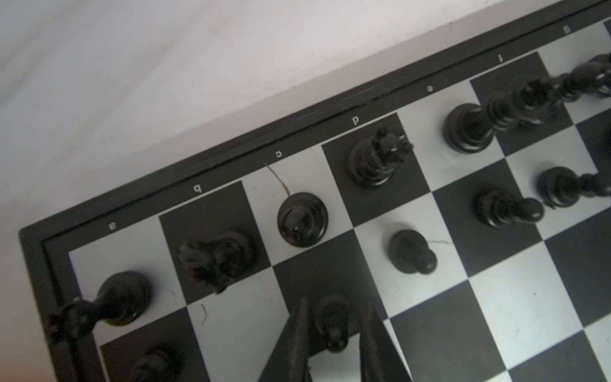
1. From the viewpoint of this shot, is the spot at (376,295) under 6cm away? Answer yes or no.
no
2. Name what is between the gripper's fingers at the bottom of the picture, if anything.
a black pawn
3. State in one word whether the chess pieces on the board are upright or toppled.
upright
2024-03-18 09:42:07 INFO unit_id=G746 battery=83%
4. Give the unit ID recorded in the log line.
G746
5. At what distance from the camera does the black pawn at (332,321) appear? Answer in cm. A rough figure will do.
10
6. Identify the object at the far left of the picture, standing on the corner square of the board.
a black chess rook
